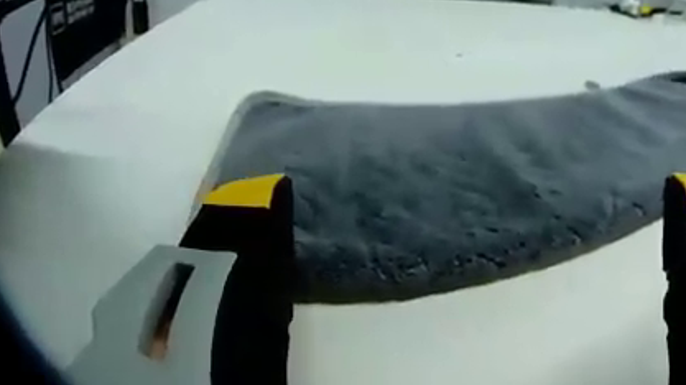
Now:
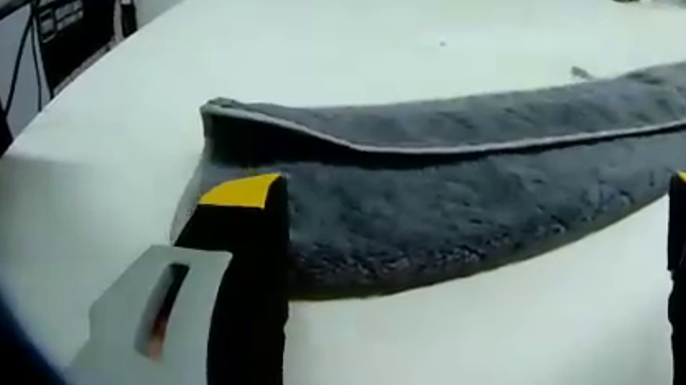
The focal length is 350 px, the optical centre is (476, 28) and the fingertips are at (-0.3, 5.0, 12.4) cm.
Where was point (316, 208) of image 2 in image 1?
[335, 211]
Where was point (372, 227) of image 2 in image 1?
[390, 233]
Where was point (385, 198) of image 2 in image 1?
[404, 205]
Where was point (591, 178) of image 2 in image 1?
[606, 190]
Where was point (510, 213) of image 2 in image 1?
[527, 222]
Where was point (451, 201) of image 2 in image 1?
[468, 210]
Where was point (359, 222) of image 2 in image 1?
[378, 228]
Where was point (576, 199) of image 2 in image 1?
[591, 211]
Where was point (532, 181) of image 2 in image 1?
[548, 192]
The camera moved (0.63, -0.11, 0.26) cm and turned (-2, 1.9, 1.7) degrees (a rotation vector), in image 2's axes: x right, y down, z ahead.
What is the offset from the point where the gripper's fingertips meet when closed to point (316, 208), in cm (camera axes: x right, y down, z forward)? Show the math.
Match in image 1: (335, 211)
Lens distortion: too large to triangulate
Depth by eye ≈ 13.8 cm
Right of the camera ≈ -7.6 cm
Down from the camera ≈ 8.6 cm
Offset = (right, down, depth) - fingertips = (-7.6, 8.6, 13.8) - (-0.3, 5.0, 12.4) = (-7.3, 3.6, 1.4) cm
Would closing now pinch that exact spot? no
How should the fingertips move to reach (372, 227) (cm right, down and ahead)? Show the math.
Match in image 1: (390, 233)
Lens distortion: too large to triangulate
Depth by eye ≈ 13.3 cm
Right of the camera ≈ -4.6 cm
Down from the camera ≈ 8.9 cm
Offset = (right, down, depth) - fingertips = (-4.6, 8.9, 13.3) - (-0.3, 5.0, 12.4) = (-4.3, 3.9, 0.9) cm
Would closing now pinch that exact spot? no
